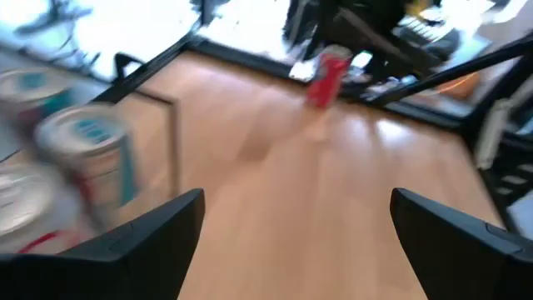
Along the line the hand is pointing, how far ahead of the fingertips does the silver-topped can seen at (82, 136) lie?

About 7.9 centimetres along the axis.

Measure how far the silver-topped can seen at (82, 136) sits above or below the gripper's centerline in the wrist view.

The silver-topped can seen at (82, 136) is 0.4 centimetres up.

How big is the sideways gap from the hand to the silver-topped can seen at (82, 136), and which way?

It's 13.9 centimetres to the left.

